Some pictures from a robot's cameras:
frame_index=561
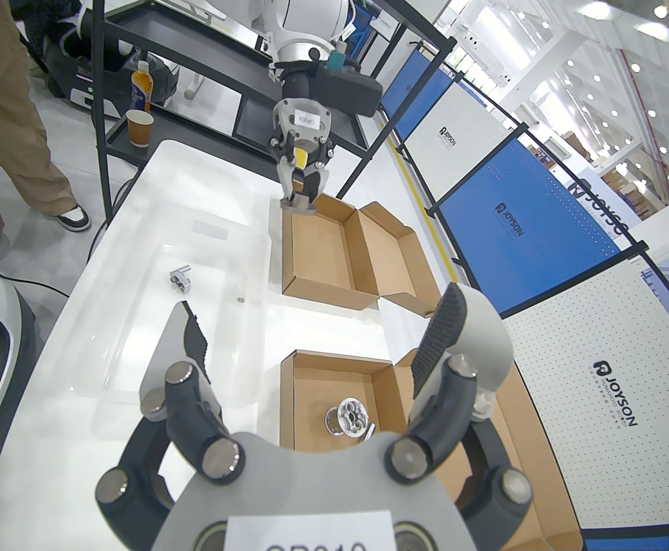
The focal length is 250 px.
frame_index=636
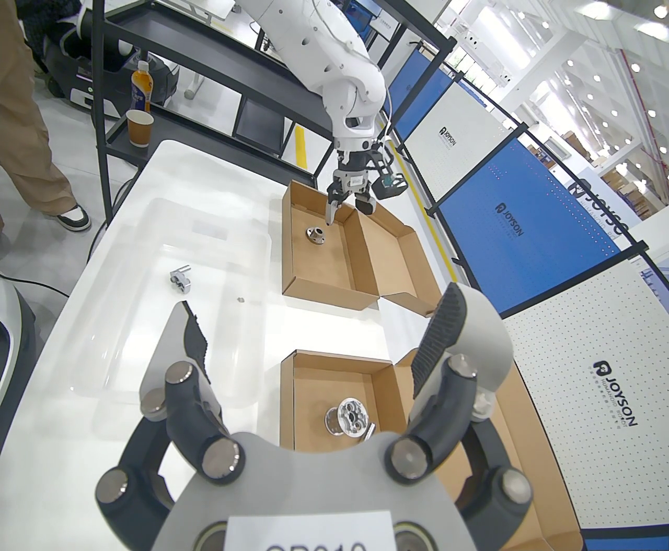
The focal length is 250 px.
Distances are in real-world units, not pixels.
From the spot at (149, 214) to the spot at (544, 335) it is 228.2 centimeters.
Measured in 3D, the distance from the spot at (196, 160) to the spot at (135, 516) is 66.3 centimeters.
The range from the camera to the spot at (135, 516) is 5.2 centimeters.
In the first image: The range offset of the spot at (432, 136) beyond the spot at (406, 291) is 232.6 centimeters.
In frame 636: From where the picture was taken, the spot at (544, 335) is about 167.6 centimeters away.
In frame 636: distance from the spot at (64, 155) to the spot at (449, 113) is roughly 347.7 centimeters
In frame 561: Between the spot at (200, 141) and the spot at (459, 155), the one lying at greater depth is the spot at (459, 155).
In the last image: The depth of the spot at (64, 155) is 114.9 centimeters.
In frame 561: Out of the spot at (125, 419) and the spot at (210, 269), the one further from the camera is the spot at (210, 269).
